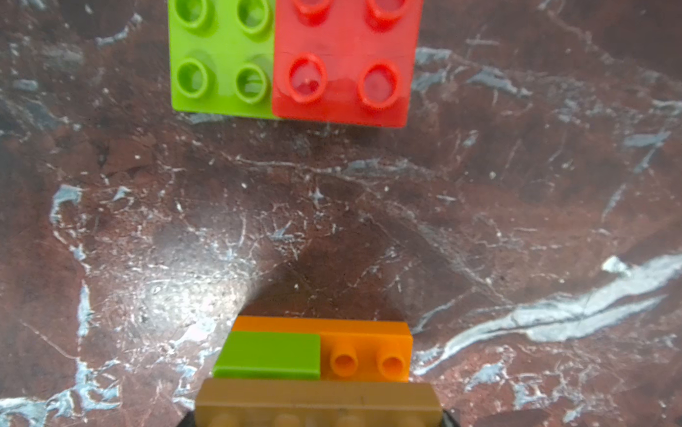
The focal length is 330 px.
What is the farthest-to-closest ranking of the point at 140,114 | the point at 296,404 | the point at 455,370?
the point at 455,370, the point at 140,114, the point at 296,404

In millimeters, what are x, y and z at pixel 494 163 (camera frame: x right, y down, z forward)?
(49, -15, 113)

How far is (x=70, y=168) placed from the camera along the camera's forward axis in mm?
106

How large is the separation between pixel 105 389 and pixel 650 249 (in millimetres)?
210

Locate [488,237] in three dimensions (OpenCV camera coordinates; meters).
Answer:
(0.050, 0.008, 0.118)

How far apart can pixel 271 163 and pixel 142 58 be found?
4.9 centimetres

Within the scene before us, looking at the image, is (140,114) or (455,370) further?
(455,370)

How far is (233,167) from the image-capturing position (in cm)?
10.9

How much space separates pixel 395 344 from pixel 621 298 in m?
0.084

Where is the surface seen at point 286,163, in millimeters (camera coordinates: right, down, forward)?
(-19, -15, 110)

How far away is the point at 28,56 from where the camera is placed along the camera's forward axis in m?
0.099

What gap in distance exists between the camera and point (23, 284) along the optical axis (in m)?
0.113

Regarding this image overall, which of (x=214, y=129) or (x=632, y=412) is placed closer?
(x=214, y=129)

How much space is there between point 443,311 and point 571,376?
2.28 inches

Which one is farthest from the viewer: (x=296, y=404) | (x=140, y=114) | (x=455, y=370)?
(x=455, y=370)

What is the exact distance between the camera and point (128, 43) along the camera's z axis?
100 mm

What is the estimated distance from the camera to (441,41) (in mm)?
105

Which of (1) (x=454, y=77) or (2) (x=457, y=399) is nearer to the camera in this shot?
(1) (x=454, y=77)

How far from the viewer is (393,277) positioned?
120 millimetres

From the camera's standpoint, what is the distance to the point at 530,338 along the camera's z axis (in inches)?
5.03

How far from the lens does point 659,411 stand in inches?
5.40

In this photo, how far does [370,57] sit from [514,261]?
85mm

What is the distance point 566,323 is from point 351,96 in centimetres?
11.3
